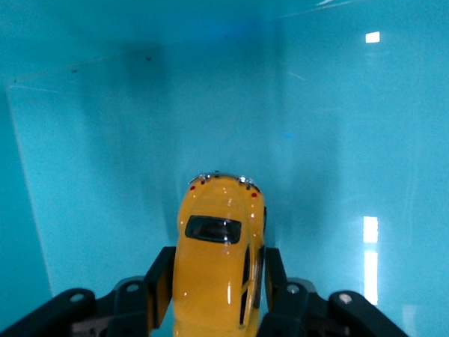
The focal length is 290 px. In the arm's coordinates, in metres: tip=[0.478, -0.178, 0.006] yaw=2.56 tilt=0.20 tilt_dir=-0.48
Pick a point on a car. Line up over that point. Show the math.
Car: pixel (218, 240)
Spot straight below the gripper: (222, 263)
Offset right in the image ≈ 0.004 m
Offset up in the image ≈ 0.024 m
Image right, in the arm's axes = (cos(yaw), sin(yaw)) = (cos(2.56), sin(2.56)) = (-0.836, 0.549)
Image up, in the arm's axes = (-sin(yaw), cos(yaw)) = (-0.549, -0.836)
Move = offset right × image right + offset up × image up = 0.004 × (-0.836, 0.549) + 0.024 × (-0.549, -0.836) = (-0.017, -0.018) m
Goal = tip + move = (0.478, -0.178) + (-0.017, -0.018) = (0.461, -0.196) m
Length of the move = √((-0.017)² + (-0.018)²) = 0.025 m
Lined up before moving (within 0.02 m)? 0.025 ≥ 0.02, so no
